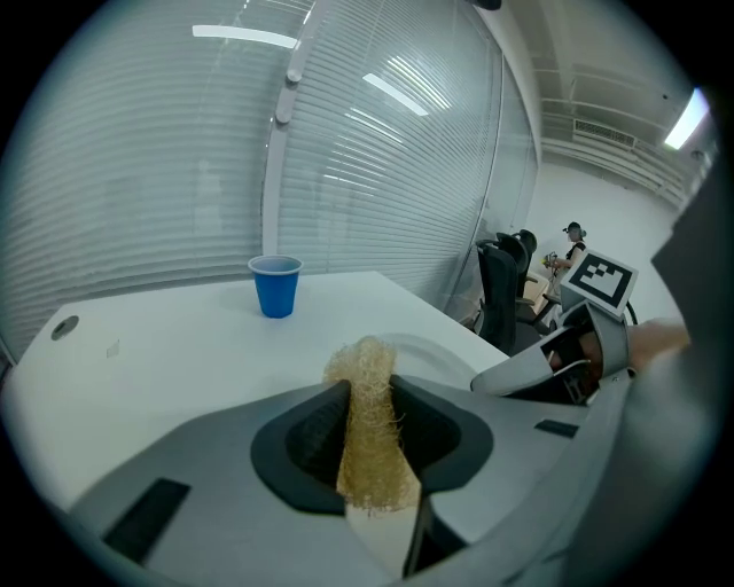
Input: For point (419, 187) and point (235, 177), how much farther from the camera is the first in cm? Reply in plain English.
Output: Seen from the camera, point (419, 187) lies further off than point (235, 177) by about 29.3 cm.
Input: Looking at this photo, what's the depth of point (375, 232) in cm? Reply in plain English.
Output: The distance between the lens and point (375, 232) is 53.8 cm.
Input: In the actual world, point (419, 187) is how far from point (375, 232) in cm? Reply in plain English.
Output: The distance of point (419, 187) from point (375, 232) is about 24.1 cm.
